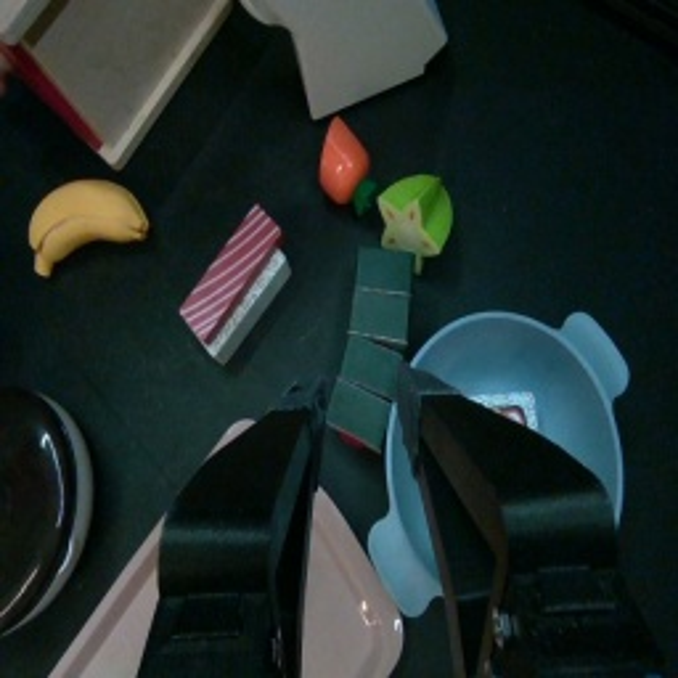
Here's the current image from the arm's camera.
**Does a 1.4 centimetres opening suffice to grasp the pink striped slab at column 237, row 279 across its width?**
No.

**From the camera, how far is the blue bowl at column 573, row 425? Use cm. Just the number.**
23.9

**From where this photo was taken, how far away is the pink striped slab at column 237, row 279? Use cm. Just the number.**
28.2

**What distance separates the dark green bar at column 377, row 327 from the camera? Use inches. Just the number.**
10.1

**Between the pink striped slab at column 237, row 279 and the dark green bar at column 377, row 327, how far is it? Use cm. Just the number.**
9.9

